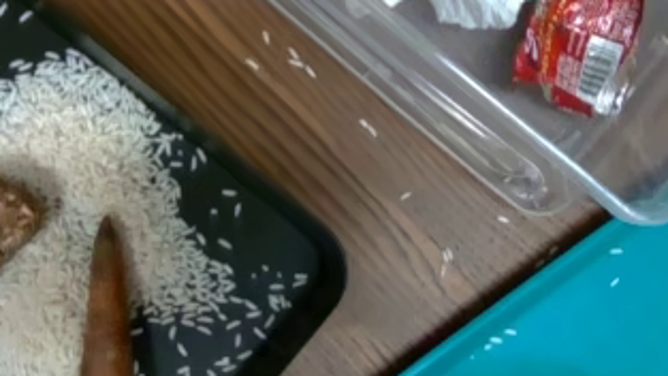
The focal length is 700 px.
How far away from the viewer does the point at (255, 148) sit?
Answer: 33.4 centimeters.
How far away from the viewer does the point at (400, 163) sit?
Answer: 33.9 centimeters.
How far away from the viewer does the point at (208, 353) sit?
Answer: 32.9 centimeters.
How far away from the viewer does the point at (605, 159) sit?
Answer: 33.8 centimeters.
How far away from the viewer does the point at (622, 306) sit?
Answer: 34.4 centimeters.
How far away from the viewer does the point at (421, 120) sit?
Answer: 33.9 centimeters.
